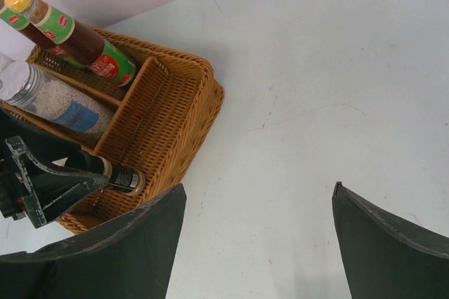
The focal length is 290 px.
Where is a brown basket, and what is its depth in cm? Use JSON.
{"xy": [168, 106], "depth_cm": 47.0}
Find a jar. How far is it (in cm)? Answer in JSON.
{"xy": [34, 91], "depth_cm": 36.5}
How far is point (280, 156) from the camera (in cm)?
39.4
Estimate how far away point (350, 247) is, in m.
0.121
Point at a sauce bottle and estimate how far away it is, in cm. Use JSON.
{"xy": [85, 45], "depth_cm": 40.9}
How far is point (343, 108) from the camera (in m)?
0.388
